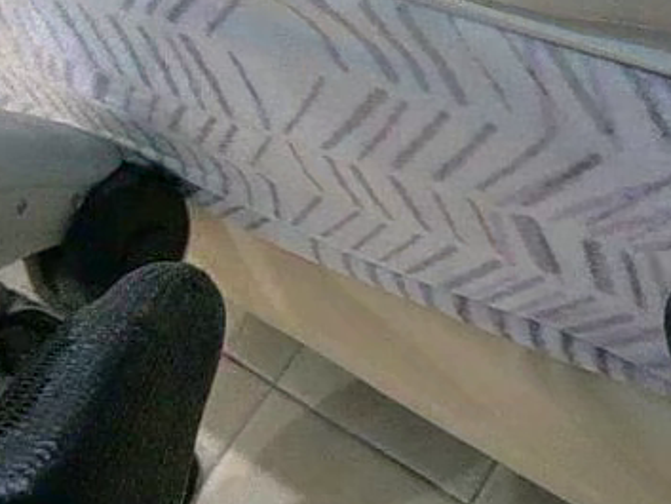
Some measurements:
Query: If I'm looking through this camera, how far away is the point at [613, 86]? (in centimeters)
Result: 20.2 cm
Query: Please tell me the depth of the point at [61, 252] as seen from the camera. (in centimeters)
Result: 37.3 cm
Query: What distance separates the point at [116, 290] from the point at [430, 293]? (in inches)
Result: 10.0 in
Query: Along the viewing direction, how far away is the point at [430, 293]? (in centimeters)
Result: 33.5 cm
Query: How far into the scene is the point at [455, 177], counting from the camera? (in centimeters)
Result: 26.1 cm
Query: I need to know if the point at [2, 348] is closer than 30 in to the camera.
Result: Yes
